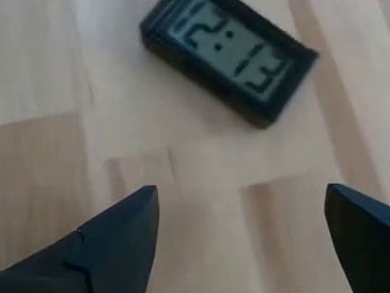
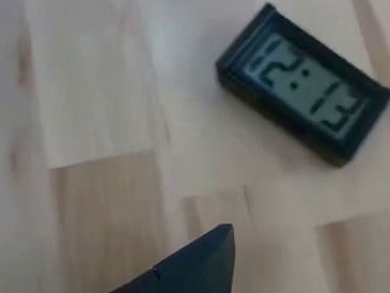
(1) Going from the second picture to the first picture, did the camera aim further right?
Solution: yes
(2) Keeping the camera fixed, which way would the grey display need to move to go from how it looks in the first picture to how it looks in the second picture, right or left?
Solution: right
